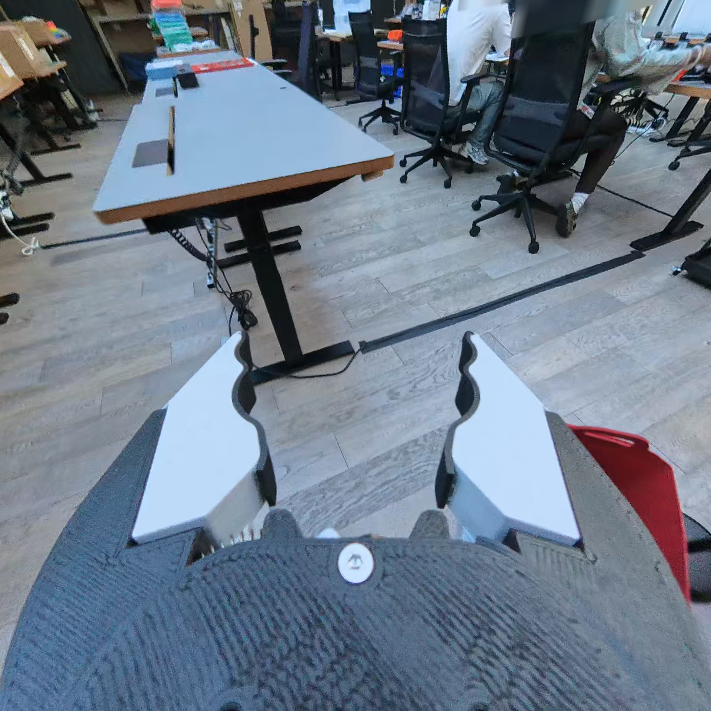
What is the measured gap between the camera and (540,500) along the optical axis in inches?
2.48

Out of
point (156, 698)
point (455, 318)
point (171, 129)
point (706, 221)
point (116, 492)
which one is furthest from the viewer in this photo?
point (706, 221)

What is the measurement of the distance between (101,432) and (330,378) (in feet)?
3.237

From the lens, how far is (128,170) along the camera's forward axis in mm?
830

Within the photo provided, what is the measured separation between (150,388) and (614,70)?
100.81 inches

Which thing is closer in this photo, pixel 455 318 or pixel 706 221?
pixel 455 318

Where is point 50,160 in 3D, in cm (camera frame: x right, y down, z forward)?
(-371.7, -237.7, 363.6)

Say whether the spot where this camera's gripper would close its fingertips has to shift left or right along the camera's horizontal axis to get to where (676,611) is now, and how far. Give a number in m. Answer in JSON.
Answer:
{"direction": "right", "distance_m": 0.051}

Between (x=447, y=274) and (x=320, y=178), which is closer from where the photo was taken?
(x=320, y=178)

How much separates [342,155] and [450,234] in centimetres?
147.6

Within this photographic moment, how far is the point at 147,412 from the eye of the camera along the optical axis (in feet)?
4.294

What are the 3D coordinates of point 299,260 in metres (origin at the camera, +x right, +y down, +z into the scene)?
(-0.376, -0.637, 2.001)

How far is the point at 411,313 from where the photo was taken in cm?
162.7

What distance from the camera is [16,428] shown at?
1.287m

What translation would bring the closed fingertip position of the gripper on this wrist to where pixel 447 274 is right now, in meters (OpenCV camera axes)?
(0.564, -0.484, 1.675)

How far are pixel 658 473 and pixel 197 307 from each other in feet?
6.813

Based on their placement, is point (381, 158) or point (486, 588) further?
point (381, 158)

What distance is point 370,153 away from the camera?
0.840m

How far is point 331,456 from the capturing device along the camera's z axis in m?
1.143

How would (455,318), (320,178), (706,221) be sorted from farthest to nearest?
(706,221) → (455,318) → (320,178)

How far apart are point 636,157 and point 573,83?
2.285 m

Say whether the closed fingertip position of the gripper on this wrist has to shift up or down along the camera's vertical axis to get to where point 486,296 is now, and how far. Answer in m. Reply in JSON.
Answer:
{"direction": "up", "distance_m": 0.315}

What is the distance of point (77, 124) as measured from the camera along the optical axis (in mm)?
4548

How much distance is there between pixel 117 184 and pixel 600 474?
1.077m

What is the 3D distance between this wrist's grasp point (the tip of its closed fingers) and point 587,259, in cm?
228.2

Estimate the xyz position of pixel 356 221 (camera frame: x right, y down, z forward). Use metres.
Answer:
(0.010, -1.033, 2.302)

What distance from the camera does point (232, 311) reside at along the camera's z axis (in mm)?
1698
